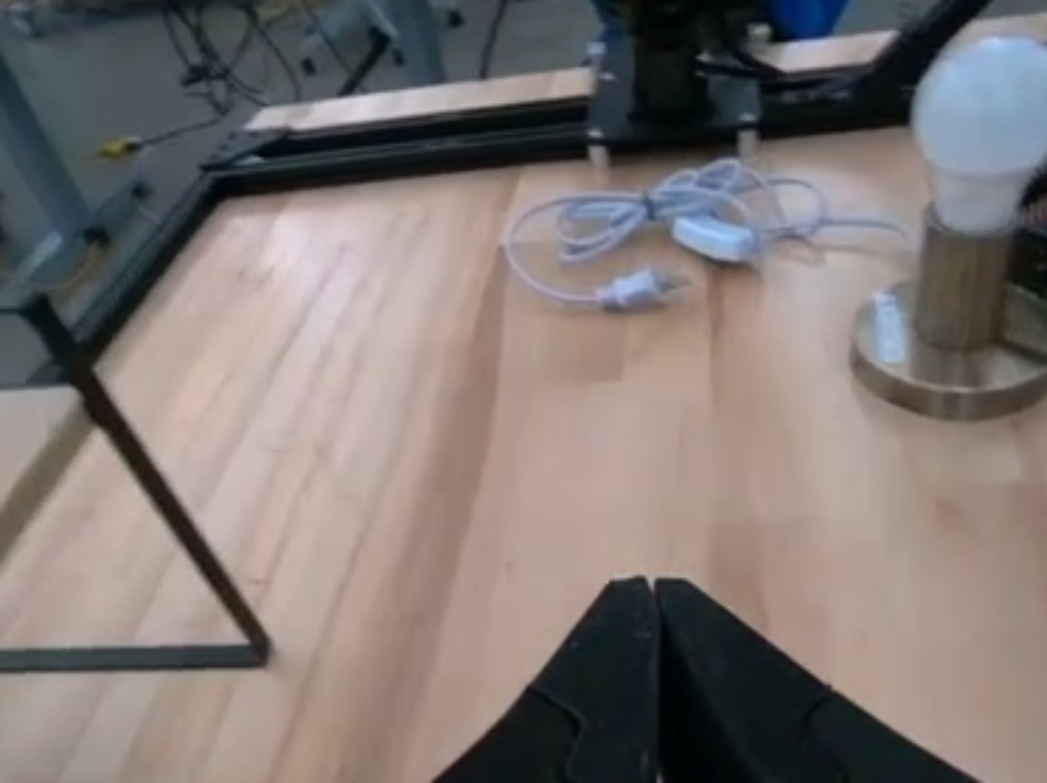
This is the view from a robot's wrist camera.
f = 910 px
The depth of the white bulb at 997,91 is 14in.
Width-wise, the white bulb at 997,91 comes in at 2in.
